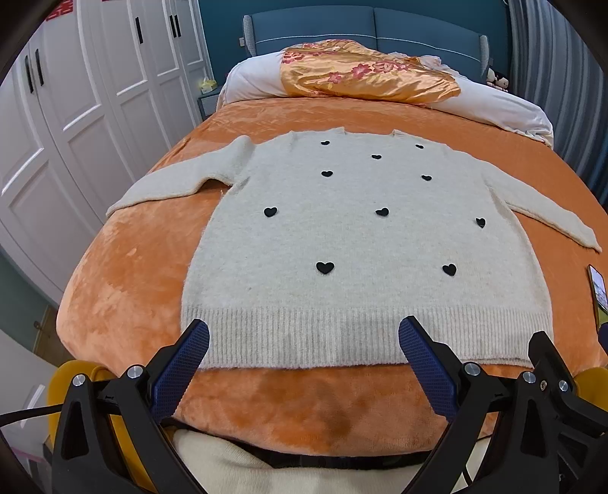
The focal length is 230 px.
Operator: Which lies at a shorter distance from the camera: the spot at column 360, row 120 or the spot at column 212, row 87?
Robot: spot at column 360, row 120
Operator: checking depth order, the spot at column 249, row 270 or the spot at column 365, row 324 nearer the camera?
Robot: spot at column 365, row 324
Operator: what depth is the spot at column 132, row 199 at
Answer in inches. Number only.
Robot: 16.2
Operator: Report the depth value at the spot at column 255, row 148. Answer in inches. Number only.
Robot: 19.2
Operator: how far is the spot at column 132, row 199 from the spot at column 365, row 324 in real life
Answer in inches. Number only.
Robot: 20.6
Operator: Range to the spot at column 393, row 154? Answer in inches. Number only.
Robot: 16.7
